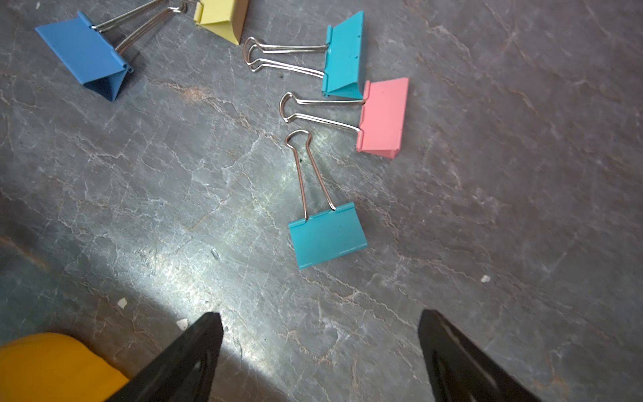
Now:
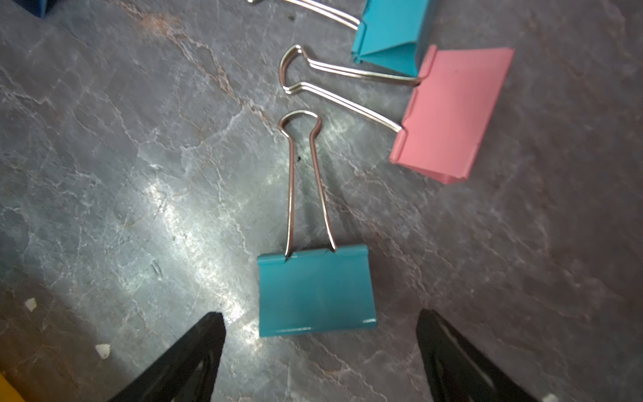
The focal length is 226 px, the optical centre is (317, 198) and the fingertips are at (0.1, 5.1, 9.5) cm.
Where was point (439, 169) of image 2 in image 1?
[384, 148]
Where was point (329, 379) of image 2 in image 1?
[346, 302]
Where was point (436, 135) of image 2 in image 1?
[379, 130]
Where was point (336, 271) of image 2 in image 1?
[338, 221]
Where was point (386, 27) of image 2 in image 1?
[339, 74]
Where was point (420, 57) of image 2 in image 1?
[362, 88]
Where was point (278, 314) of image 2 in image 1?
[307, 253]
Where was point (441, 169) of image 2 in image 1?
[385, 147]
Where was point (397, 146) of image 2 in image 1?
[359, 141]
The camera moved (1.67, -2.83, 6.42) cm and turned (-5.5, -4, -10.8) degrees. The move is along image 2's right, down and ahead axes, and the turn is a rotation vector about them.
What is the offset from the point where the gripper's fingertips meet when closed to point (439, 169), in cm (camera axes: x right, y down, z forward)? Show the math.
In image 1: (384, 148)
Lens distortion: small, but non-square pixels can throw off triangulation
Estimated depth ≈ 9.6 cm
Right of the camera = (x - centre x) × depth / focal length = (439 - 317) × 9.6 / 226 = 5.2 cm
Down from the camera = (y - centre y) × depth / focal length = (169 - 198) × 9.6 / 226 = -1.2 cm
From the fingertips = (right, down, depth) - fingertips = (5.2, -1.2, 9.6) - (0.1, 5.1, 9.5) = (5.1, -6.3, 0.1) cm
Between the fingers? no
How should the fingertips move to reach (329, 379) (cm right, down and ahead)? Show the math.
In image 1: (346, 302)
Lens distortion: small
Without the rotation = (346, 302) rotated by (5.5, 4, 10.8) degrees = (343, 282)
Shift in y = 282 - 379 = -97 px
Pixels from centre = 282 - 198 = 84 px
Depth = (focal length × move down - pixels from centre × move ahead) / shift = (226 × (-2.83) - 84 × 6.42) / (-97) = (-639.58 - 539.28) / (-97) = -1178.86 / (-97) = 12.2 cm
Right of the camera ≈ 0.6 cm
Down from the camera ≈ 9.1 cm
From the fingertips = (right, down, depth) - fingertips = (0.6, 9.1, 12.2) - (0.1, 5.1, 9.5) = (0.5, 4.0, 2.7) cm
Between the fingers? no
